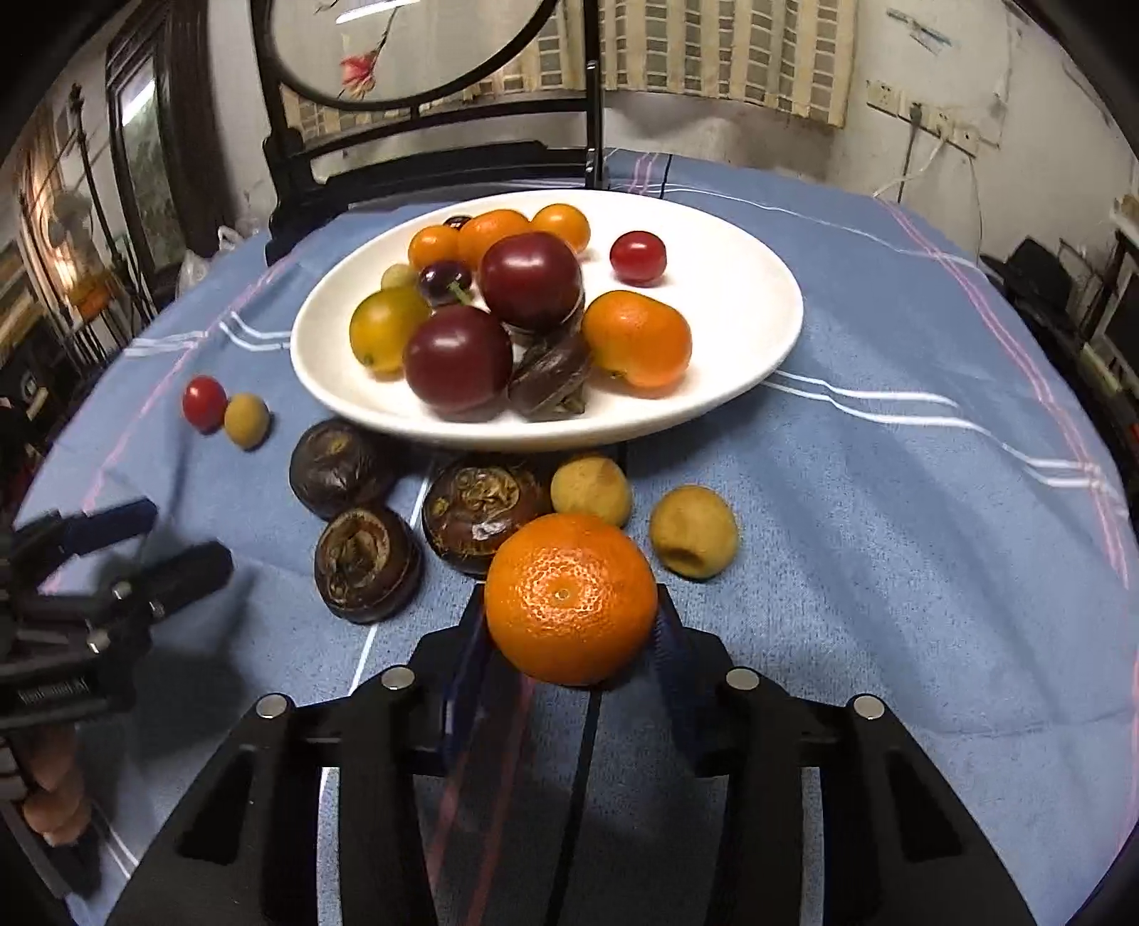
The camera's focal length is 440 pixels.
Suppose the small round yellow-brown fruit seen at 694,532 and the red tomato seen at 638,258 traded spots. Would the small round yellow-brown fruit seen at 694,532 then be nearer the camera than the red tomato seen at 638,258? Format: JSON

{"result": "no"}

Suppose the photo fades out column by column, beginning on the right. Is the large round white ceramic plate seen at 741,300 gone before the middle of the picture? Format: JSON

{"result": "yes"}

